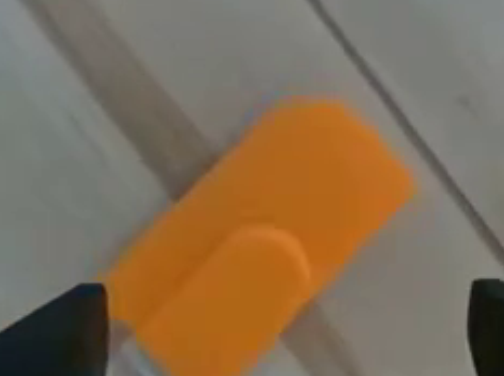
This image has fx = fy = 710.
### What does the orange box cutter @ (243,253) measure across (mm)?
31 mm.

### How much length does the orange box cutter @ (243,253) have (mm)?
60 mm.

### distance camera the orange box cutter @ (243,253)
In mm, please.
133 mm.

